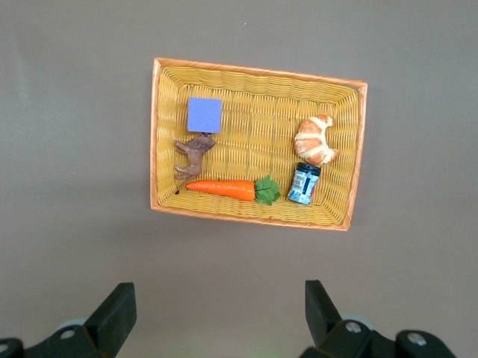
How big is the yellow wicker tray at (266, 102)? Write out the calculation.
Physical size ≈ 39.0 cm
Edges: (151, 134), (360, 157)
Size in the image = √((360 − 151)² + (157 − 134)²) = 210 px
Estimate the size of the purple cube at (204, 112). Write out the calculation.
Physical size ≈ 6.0 cm
Edges: (203, 132), (205, 99)
Size in the image = √((205 − 203)² + (132 − 99)²) = 33 px
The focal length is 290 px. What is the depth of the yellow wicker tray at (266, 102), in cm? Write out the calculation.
Depth = focal length × physical size / size in the image = 290 × 39.0 / 210 = 53.9 cm
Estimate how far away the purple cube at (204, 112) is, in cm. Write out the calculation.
Depth = focal length × physical size / size in the image = 290 × 6.0 / 33 = 52.7 cm
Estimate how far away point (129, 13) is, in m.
0.55
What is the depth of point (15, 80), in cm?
57.0
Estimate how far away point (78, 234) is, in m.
0.61
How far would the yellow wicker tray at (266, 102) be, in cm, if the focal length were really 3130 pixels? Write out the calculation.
Depth = focal length × physical size / size in the image = 3130 × 39.0 / 210 = 581.3 cm
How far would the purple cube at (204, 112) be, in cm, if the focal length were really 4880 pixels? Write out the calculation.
Depth = focal length × physical size / size in the image = 4880 × 6.0 / 33 = 887.3 cm
